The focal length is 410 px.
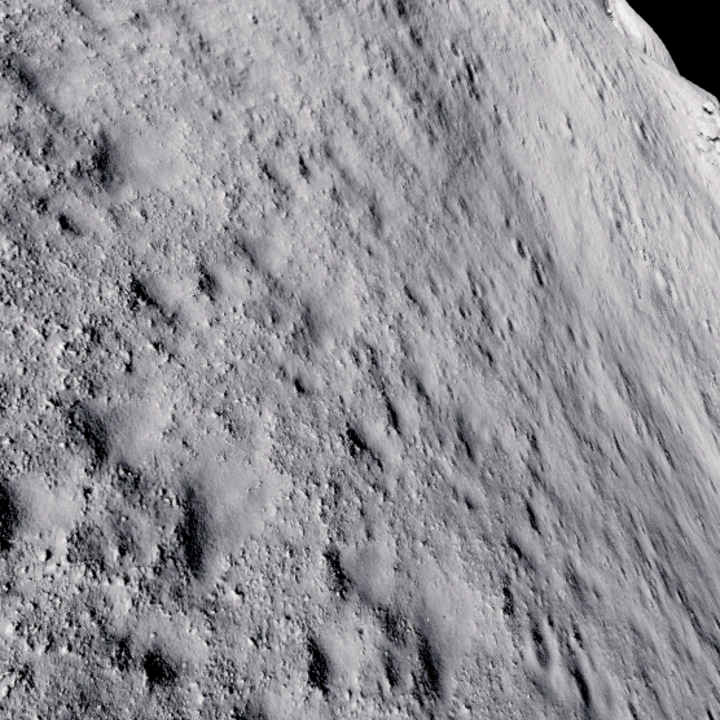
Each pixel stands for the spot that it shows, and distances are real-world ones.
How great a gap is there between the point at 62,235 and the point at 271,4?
30.1ft

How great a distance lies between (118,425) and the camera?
16.8 ft

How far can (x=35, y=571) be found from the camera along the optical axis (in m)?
4.10

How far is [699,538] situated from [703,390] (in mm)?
9526

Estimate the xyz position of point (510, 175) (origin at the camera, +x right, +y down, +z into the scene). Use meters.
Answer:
(5.62, -6.89, 16.03)

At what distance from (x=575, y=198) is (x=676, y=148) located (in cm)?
1974

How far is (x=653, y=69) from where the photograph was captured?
37297 mm

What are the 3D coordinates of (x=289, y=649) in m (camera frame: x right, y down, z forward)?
(-0.91, 3.72, 5.15)

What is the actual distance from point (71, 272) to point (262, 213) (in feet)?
12.1

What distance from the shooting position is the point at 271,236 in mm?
8064

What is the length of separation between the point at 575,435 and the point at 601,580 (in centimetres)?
373

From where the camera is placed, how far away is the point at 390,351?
28.6ft

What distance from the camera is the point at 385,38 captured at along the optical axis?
13812 millimetres

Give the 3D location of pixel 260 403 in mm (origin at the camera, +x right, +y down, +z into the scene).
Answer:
(-1568, 690, 6426)

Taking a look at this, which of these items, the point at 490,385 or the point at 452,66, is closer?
the point at 490,385

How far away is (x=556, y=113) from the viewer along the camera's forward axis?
70.8ft

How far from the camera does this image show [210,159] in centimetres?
791

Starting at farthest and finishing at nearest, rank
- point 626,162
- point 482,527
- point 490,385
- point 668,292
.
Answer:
point 626,162 → point 668,292 → point 490,385 → point 482,527

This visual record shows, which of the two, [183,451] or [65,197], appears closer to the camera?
[183,451]

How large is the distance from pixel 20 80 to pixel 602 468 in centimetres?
1525

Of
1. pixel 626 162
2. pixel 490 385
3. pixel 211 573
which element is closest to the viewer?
pixel 211 573

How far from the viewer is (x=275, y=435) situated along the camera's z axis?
6.33 meters
